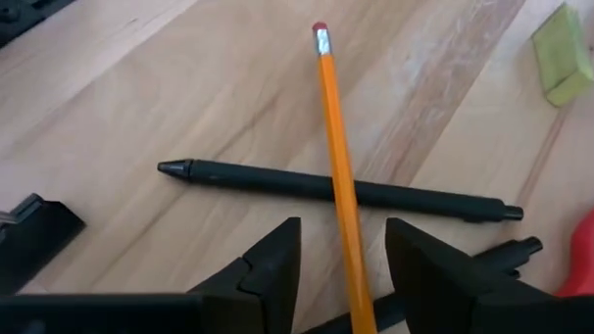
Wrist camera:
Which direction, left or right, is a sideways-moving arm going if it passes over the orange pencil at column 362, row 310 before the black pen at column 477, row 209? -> Right.
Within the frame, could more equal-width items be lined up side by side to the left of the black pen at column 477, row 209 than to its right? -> Yes.
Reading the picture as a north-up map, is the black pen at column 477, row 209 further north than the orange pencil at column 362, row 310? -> Yes.
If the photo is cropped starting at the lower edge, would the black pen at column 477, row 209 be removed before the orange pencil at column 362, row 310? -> No.
